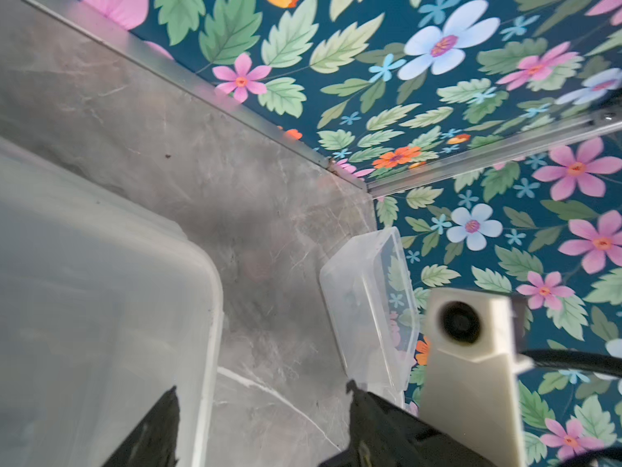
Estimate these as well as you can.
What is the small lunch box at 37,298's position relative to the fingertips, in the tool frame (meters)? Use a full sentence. Measured from the fingertips in the gripper frame, the small lunch box at 37,298 lies 0.114 m left, 0.006 m up and 0.048 m forward.
